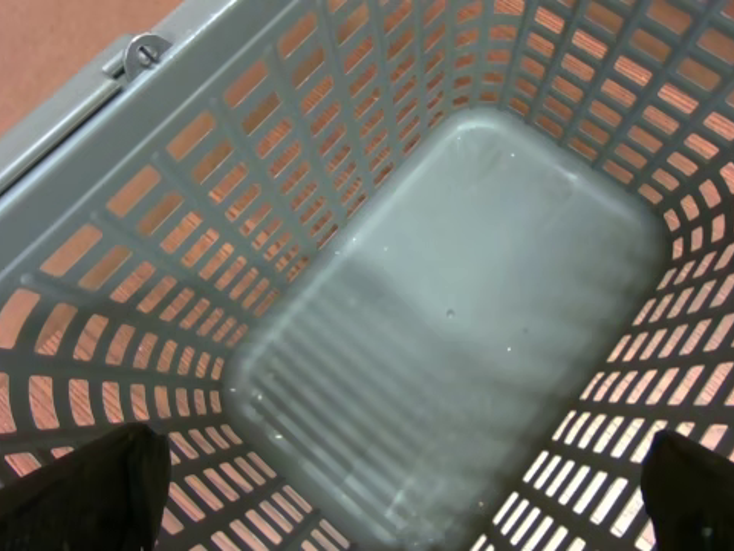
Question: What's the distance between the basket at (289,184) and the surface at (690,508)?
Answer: about 25.2 cm

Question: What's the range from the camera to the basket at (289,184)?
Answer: about 29.1 cm

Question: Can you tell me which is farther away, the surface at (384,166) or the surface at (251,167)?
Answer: the surface at (384,166)

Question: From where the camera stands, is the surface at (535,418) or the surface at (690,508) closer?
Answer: the surface at (690,508)

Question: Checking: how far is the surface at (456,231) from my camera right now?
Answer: about 37.4 cm

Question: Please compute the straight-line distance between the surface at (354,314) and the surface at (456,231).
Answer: about 9.9 cm

